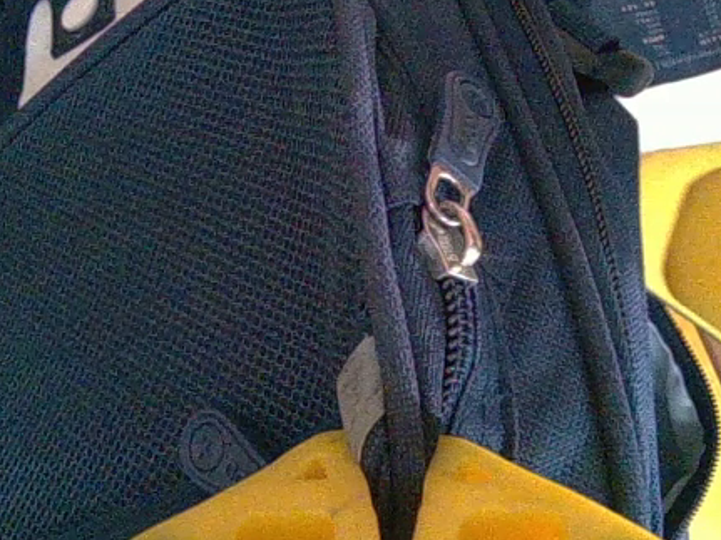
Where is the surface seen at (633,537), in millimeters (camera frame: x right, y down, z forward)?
(27, 27, 67)

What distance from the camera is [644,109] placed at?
1.025 feet

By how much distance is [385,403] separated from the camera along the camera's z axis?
0.275ft

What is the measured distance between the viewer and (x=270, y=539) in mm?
73

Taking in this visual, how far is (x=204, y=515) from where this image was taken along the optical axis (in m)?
0.072

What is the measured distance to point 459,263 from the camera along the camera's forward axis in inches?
3.81

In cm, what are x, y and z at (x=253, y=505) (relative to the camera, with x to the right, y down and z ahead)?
(-1.2, 2.6, 7.4)

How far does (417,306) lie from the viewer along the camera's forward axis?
0.305 ft

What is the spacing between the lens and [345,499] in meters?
0.075

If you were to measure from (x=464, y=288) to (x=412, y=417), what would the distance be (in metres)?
0.023

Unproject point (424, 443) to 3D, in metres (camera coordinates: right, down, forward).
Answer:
(0.008, 0.022, 0.084)

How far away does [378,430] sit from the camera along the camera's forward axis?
3.30 inches

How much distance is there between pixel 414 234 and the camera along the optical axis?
0.099 meters

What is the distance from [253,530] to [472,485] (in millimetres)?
25
